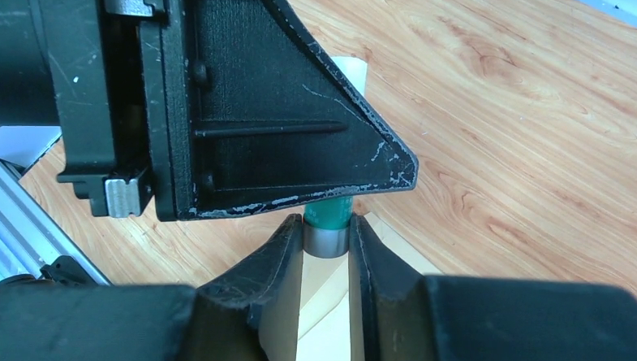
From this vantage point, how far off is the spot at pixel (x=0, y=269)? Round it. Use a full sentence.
Seen from the camera, the spot at pixel (x=0, y=269) lies at a depth of 19 inches.
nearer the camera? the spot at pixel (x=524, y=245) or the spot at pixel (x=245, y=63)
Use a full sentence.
In the depth comparison of the spot at pixel (x=524, y=245) and the spot at pixel (x=245, y=63), the closer one is the spot at pixel (x=245, y=63).
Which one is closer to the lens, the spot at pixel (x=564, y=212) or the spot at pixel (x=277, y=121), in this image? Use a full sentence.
Between the spot at pixel (x=564, y=212) and the spot at pixel (x=277, y=121), the one that comes first in depth is the spot at pixel (x=277, y=121).
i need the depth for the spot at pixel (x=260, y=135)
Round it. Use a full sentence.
From the viewpoint of this photo, the spot at pixel (x=260, y=135) is 4 inches away.
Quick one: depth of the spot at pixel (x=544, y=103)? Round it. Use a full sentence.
In camera coordinates, the spot at pixel (x=544, y=103) has a depth of 18 inches.
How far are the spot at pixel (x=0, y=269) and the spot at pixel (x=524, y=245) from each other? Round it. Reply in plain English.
Straight-line distance, the spot at pixel (x=0, y=269) to the spot at pixel (x=524, y=245): 27 inches.
